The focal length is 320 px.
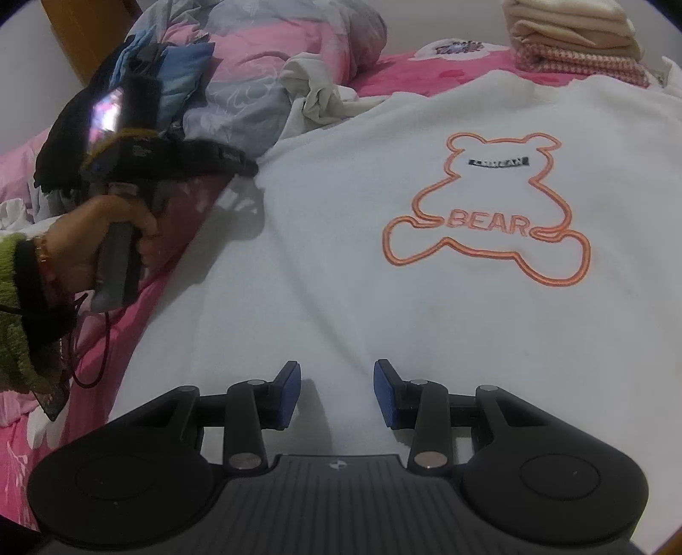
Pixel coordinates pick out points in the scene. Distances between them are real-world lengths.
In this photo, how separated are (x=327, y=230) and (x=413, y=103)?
19.8cm

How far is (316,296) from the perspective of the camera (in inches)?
7.94

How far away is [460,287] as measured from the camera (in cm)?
16.1

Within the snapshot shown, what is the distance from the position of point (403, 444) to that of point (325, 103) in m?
0.372

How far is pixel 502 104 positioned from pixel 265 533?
1.205 ft

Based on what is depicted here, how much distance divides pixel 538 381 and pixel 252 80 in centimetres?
43.3

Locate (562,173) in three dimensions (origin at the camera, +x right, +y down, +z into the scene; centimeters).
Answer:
(15.9, -8.6, 17.4)

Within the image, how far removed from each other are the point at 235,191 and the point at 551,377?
329 mm

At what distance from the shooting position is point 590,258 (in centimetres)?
13.2

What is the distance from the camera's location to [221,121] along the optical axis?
0.314m

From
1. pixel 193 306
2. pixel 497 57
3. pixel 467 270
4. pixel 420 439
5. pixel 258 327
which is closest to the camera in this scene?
pixel 420 439

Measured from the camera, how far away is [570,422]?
0.096 metres

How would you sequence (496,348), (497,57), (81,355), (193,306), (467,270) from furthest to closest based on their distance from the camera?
(497,57) → (81,355) → (193,306) → (467,270) → (496,348)

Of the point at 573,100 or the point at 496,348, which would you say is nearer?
the point at 496,348

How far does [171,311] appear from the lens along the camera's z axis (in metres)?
0.251

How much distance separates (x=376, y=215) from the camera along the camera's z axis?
22.6cm

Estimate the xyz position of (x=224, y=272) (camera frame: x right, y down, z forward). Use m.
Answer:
(-0.098, -0.019, 0.256)

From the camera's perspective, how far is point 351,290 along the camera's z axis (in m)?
0.193

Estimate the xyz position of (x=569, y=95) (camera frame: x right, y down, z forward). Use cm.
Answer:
(25.7, -22.2, 23.1)

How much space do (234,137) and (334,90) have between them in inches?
5.50

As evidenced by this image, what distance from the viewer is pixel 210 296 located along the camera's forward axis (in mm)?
243

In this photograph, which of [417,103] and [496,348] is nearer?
[496,348]

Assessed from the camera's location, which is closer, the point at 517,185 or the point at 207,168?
the point at 517,185
